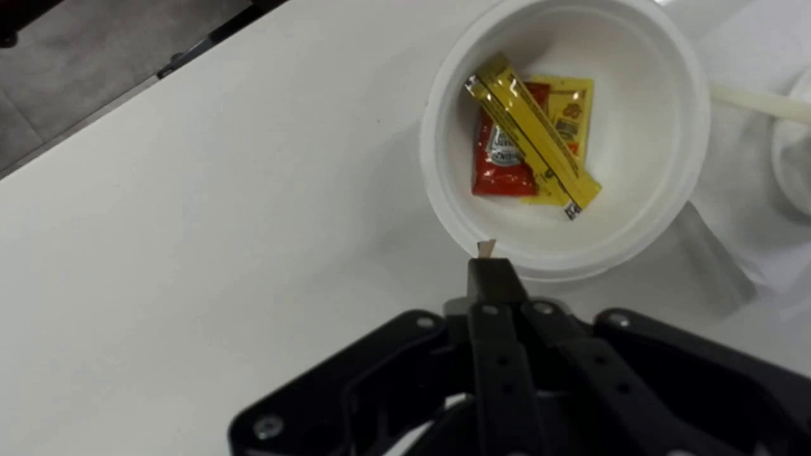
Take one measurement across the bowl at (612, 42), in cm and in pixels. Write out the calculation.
Actual size ≈ 15.1 cm
Edges: (420, 140), (707, 140)
Size in pixels = 707 − 420 = 287 px
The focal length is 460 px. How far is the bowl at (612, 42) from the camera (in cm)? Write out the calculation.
Distance = focal length × actual size / size in pixels = 460 × 15.1 / 287 = 24.2 cm
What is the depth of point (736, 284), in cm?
33.5
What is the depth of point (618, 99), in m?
0.27
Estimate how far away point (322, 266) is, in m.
0.31
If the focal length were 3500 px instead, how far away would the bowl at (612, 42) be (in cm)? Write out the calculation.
Distance = focal length × actual size / size in pixels = 3500 × 15.1 / 287 = 184.1 cm
